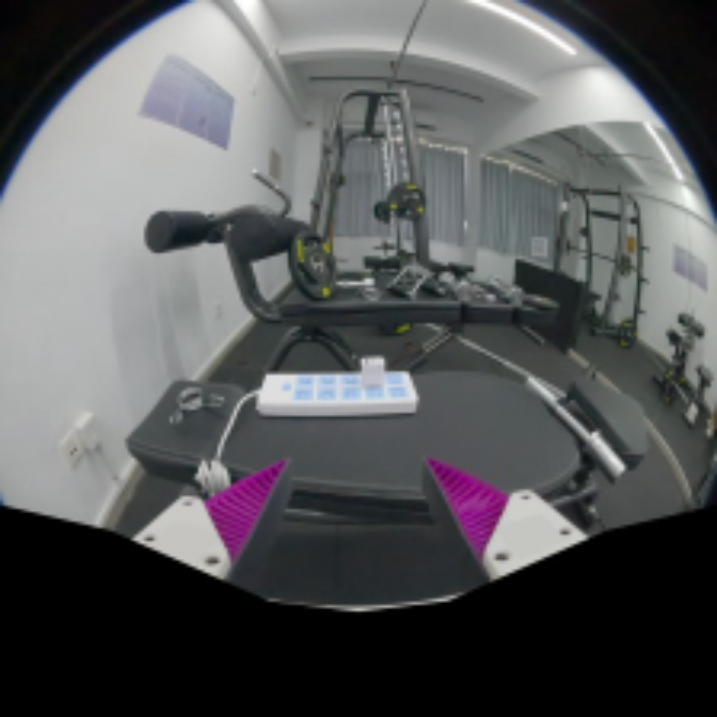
Question: How far back is the spot at (321, 200) relative to the spot at (388, 520), as seen by the camera, in inches?
Answer: roughly 62.8 in

Question: does the dark bench located at (193, 449) sit further than 30 in away from the lens
Answer: no

Question: what depth is the spot at (516, 449) at
Use inches.
Answer: roughly 16.4 in

Question: Estimate how far from the lens the spot at (148, 302) is. Use inches.
Answer: roughly 36.6 in

Question: Relative to the camera, is the spot at (449, 235) nearer than the spot at (430, 548)?
Answer: no

Question: Is distance camera to the spot at (510, 257) smaller than 80 in?
Answer: no

